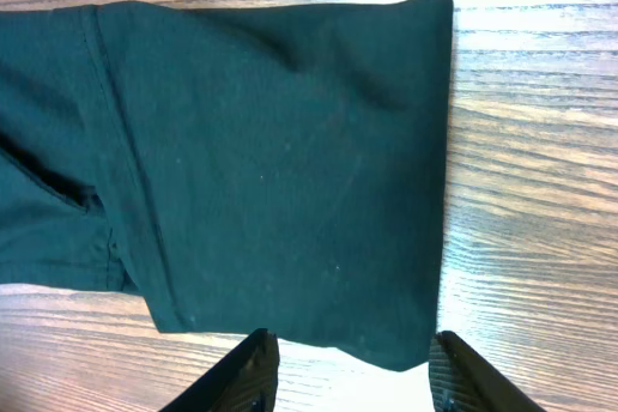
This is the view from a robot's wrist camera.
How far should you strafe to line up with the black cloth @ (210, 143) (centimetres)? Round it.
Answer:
left by 8cm
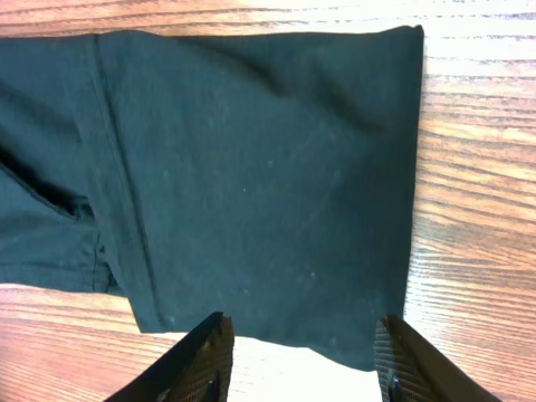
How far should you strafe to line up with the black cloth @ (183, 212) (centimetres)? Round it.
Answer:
left by 7cm
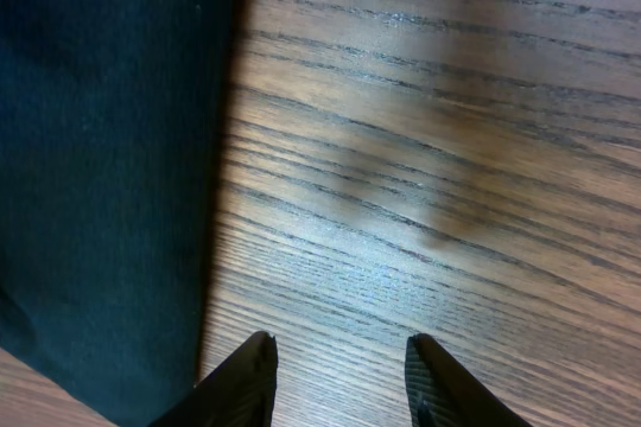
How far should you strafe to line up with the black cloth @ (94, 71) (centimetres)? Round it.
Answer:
left by 6cm
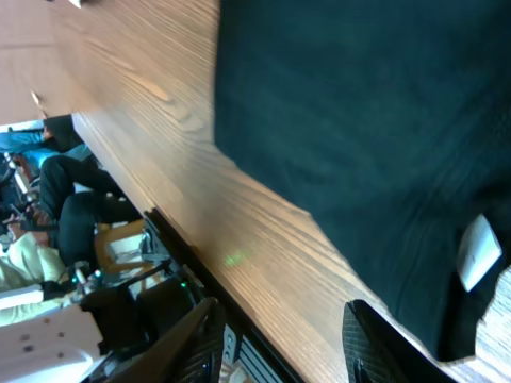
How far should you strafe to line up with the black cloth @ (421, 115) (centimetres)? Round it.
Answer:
right by 7cm
